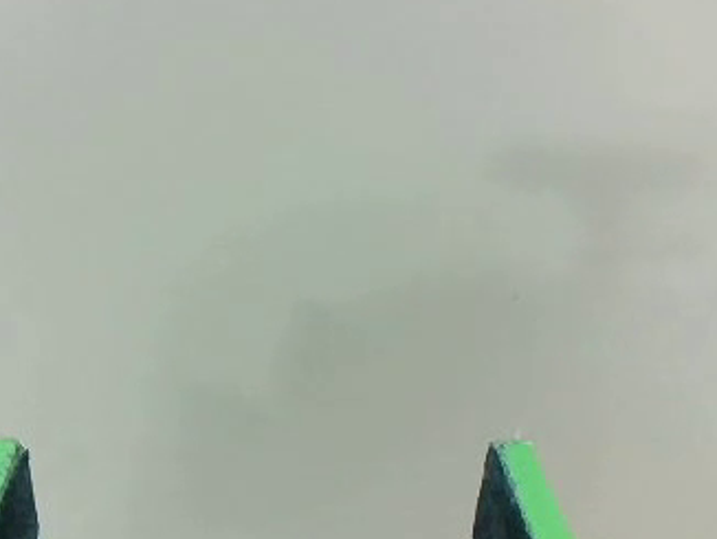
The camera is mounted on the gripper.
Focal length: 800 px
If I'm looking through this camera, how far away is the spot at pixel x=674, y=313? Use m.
0.340 m
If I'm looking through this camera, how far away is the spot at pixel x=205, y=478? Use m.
0.313 m
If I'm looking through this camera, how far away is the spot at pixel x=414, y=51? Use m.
0.286 m
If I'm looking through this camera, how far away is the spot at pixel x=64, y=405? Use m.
0.293 m
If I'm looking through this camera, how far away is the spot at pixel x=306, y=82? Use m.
0.281 m
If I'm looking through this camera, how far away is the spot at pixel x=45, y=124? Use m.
0.264 m
